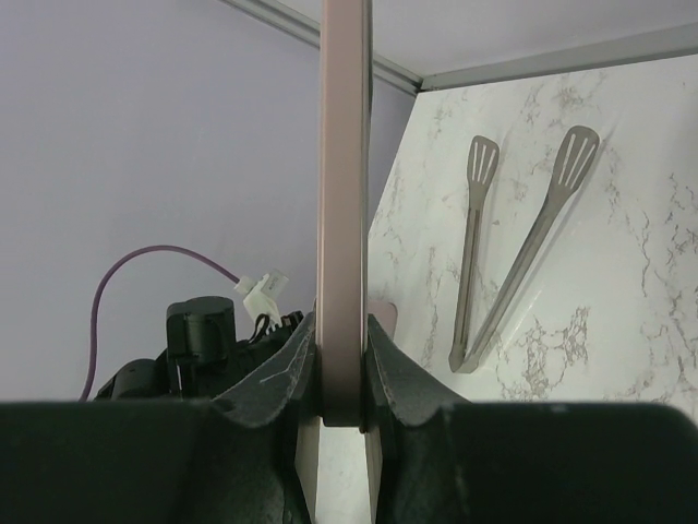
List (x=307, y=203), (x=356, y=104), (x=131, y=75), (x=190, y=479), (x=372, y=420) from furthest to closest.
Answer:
(x=307, y=203) > (x=131, y=75) > (x=356, y=104) > (x=372, y=420) > (x=190, y=479)

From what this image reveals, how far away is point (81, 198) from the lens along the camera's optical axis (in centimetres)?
63.5

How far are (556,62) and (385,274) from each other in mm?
358

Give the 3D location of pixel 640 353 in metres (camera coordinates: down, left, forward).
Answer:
(0.068, -0.223, 0.320)

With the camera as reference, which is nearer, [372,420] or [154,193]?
[372,420]

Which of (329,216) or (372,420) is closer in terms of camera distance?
(372,420)

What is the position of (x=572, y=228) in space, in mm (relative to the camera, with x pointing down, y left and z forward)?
(-32, -211, 398)

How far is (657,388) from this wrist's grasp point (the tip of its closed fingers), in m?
0.284

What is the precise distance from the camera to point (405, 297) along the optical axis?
0.611 metres

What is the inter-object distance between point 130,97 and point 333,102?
0.634 metres

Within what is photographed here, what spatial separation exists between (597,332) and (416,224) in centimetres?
31.8

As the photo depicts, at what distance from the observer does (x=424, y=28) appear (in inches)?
21.19

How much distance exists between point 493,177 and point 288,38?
1.342 feet

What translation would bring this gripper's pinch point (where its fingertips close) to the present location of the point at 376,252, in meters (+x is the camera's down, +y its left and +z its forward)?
(-0.038, -0.051, 0.564)

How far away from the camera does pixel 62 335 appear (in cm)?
67.9

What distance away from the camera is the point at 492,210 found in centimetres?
49.6

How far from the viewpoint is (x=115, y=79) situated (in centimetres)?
60.7

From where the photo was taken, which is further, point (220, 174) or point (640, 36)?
point (220, 174)

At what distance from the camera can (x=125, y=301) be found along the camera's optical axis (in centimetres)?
70.1

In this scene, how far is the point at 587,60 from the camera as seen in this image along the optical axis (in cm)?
42.9

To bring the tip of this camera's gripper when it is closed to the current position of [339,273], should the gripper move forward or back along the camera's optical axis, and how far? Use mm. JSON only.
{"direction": "back", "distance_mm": 39}

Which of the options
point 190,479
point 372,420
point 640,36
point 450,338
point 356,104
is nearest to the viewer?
point 190,479

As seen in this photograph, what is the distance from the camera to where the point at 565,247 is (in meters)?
0.399

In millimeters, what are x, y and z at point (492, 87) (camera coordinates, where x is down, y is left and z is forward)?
(-226, -188, 548)

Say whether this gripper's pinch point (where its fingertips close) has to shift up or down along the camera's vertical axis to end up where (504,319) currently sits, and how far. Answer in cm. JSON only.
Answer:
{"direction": "down", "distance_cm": 3.8}

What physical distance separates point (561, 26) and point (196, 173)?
0.535m

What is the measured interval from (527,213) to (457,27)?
240mm
